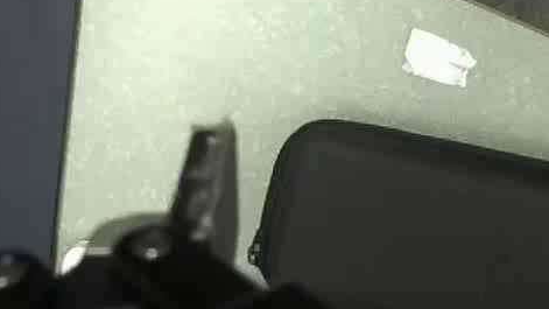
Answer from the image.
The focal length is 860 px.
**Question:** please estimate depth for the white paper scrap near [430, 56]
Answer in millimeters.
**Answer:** 502 millimeters

